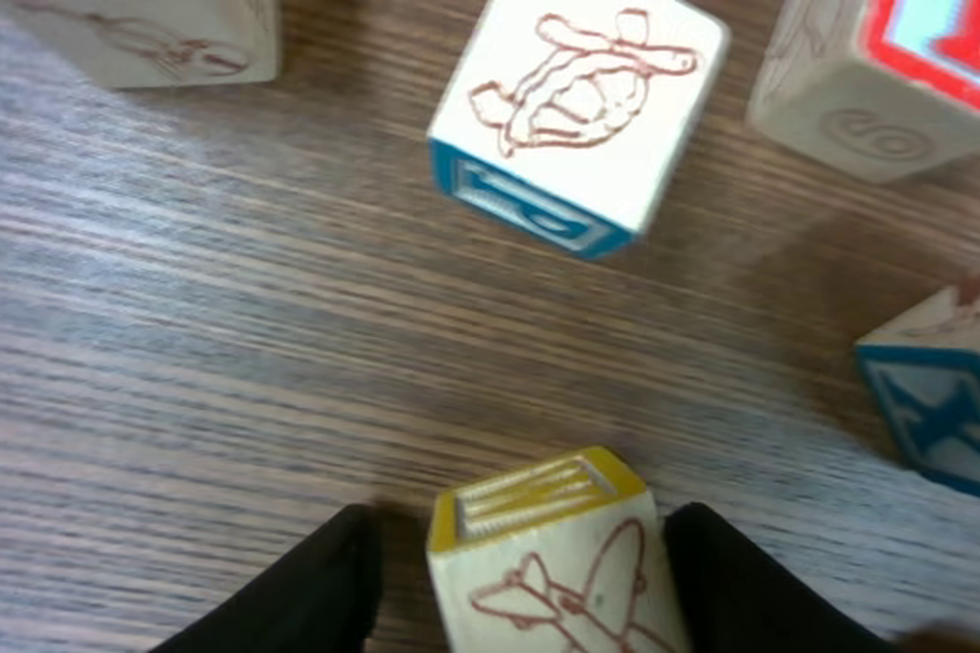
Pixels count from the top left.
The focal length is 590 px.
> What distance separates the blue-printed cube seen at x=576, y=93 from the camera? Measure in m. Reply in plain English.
Its depth is about 0.073 metres.
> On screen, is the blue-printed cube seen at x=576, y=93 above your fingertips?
Yes.
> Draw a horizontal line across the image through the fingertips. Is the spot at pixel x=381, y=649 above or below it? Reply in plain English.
In the image, the spot at pixel x=381, y=649 is below the fingertips.
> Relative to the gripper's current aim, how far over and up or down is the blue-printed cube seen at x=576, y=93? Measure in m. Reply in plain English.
0.006 metres to the right and 0.066 metres up, roughly.
